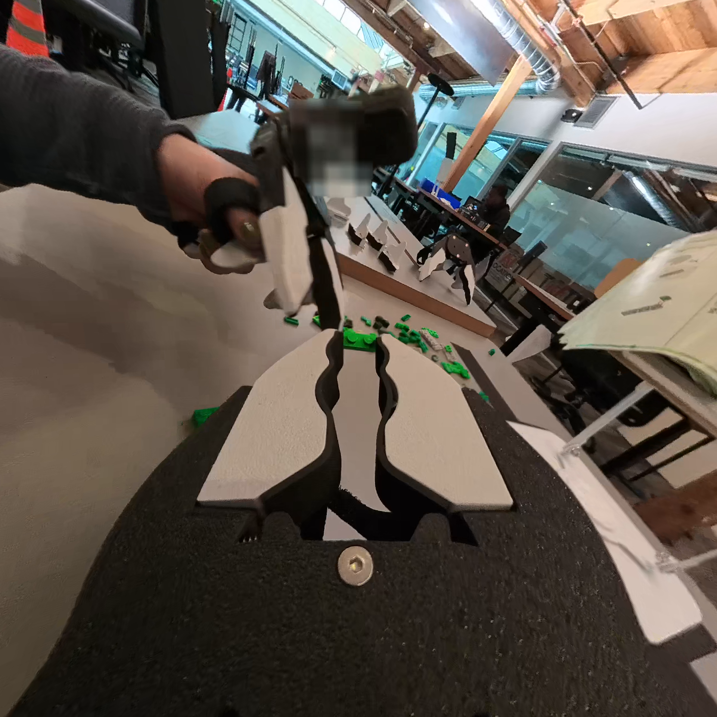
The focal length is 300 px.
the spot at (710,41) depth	320.6 cm
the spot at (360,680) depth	3.9 cm
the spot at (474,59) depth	415.3 cm
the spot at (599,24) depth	366.2 cm
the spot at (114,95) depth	18.8 cm
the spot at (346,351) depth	35.0 cm
